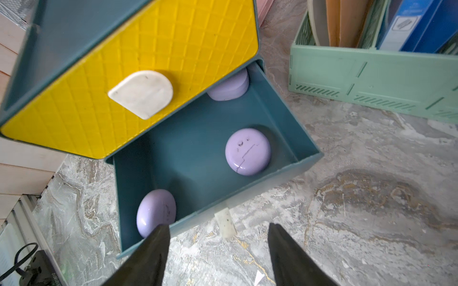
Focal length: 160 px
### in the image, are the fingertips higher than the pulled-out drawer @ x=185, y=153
no

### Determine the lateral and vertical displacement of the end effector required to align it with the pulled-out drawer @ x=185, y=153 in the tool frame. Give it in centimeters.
left: 4.8 cm / down: 2.1 cm

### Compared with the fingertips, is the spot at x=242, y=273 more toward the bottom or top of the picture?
bottom

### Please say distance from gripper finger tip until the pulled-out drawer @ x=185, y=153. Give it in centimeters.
13.2 cm

